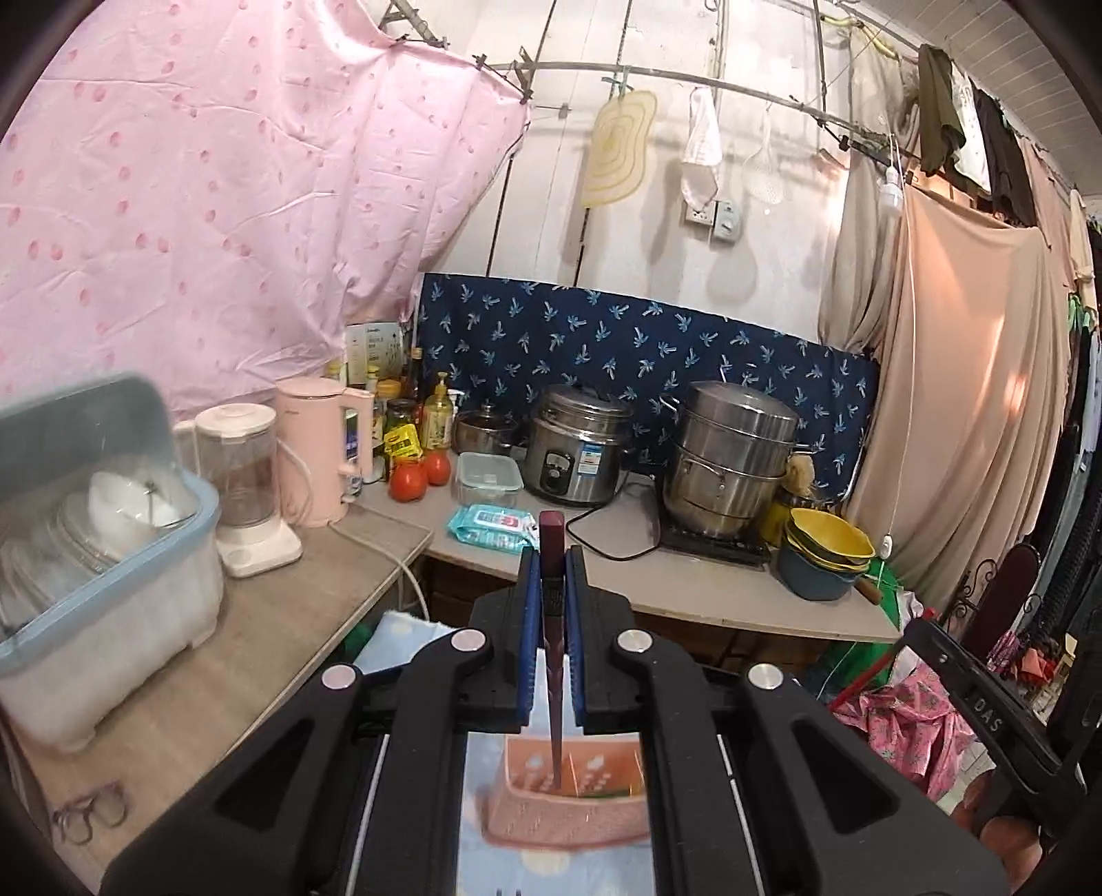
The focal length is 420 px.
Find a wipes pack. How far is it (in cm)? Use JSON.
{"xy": [493, 527], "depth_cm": 78.8}
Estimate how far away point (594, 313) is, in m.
1.149
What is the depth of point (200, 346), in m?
0.503
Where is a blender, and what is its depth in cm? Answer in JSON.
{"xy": [245, 475], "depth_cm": 50.3}
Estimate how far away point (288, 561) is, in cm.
54.7
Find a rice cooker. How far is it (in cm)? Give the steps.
Pixel: (578, 449)
Opposite edges: (529, 436), (620, 456)
Span in pixels = √((620 − 529)² + (456 − 436)²) = 93 px
Real span ≈ 22.3 cm
Depth = focal length × real span ÷ span in pixels = 420 × 22.3 ÷ 93 = 100.7 cm
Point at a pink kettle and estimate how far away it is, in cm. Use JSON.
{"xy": [317, 449], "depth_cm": 63.1}
